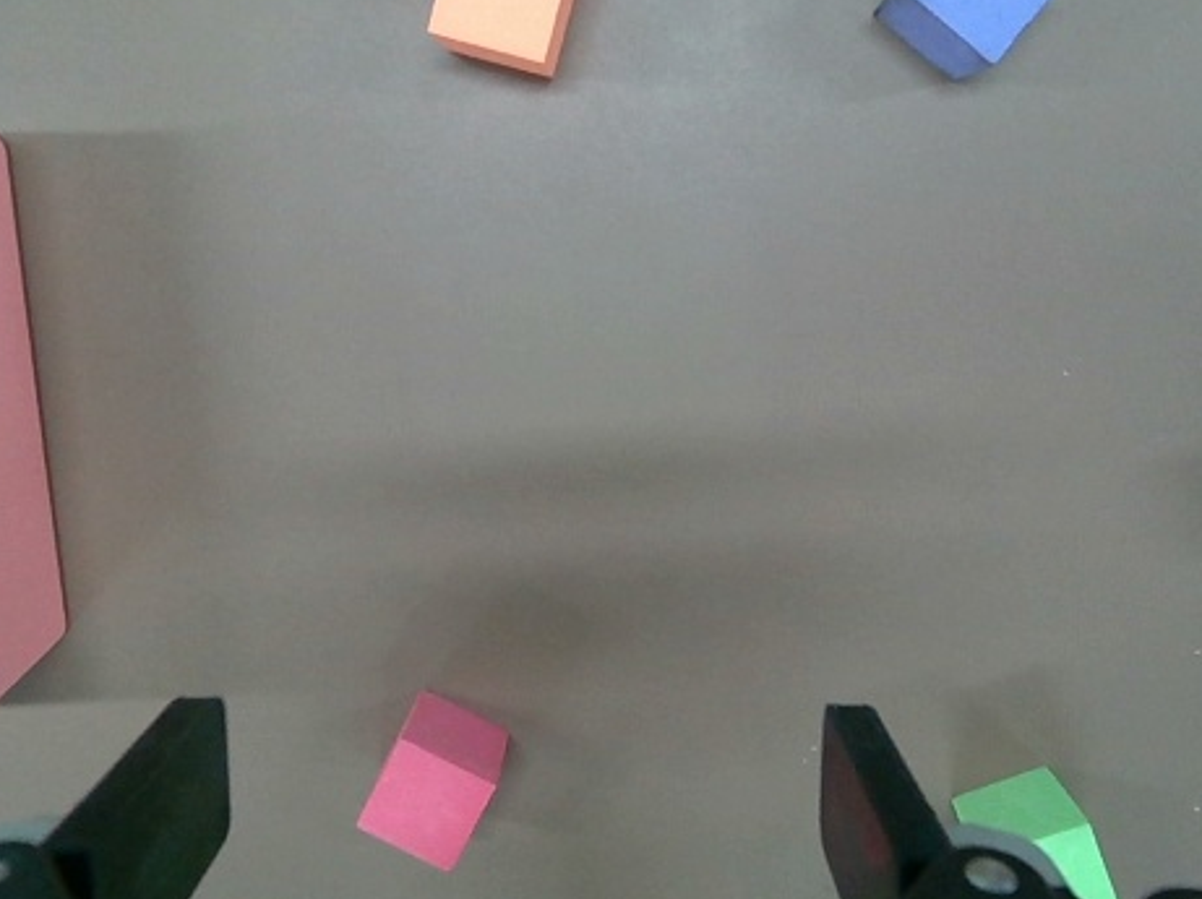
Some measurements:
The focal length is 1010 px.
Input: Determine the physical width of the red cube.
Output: Around 6.0 centimeters
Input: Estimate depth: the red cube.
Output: Around 54.0 centimeters
